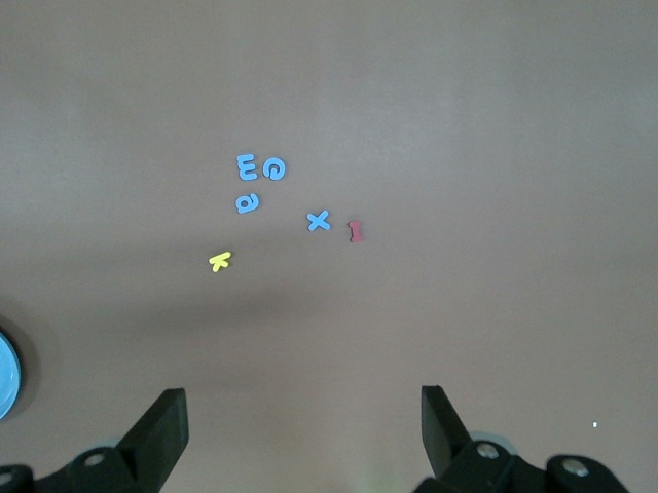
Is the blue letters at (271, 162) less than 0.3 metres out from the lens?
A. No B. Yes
A
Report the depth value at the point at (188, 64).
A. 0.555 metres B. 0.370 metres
A
